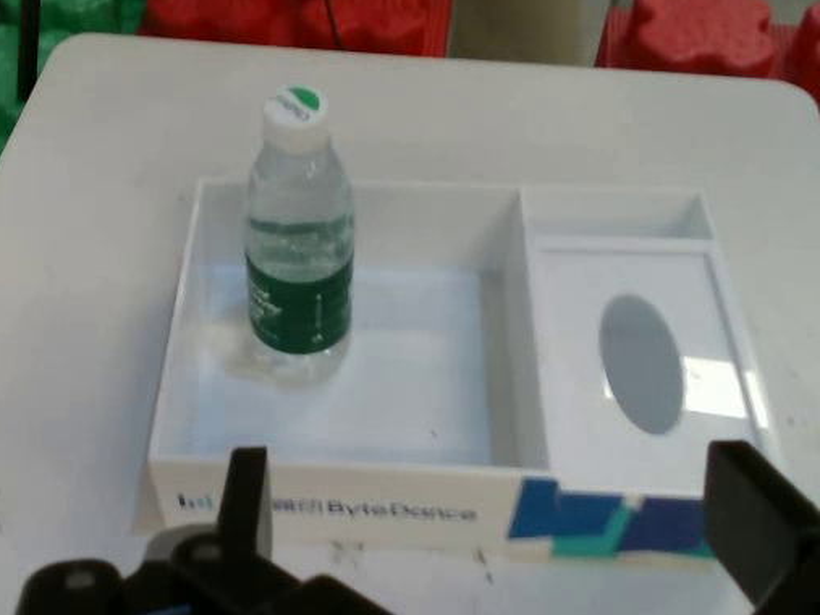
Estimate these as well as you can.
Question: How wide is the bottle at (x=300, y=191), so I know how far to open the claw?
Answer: About 5.7 cm, judging by the image.

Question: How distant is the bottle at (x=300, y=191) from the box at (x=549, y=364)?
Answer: My estimate is 15.6 cm.

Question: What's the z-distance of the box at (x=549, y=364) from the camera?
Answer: Estimated at 50.3 cm.

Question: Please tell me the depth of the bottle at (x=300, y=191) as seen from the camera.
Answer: Roughly 48.1 cm from the viewpoint.

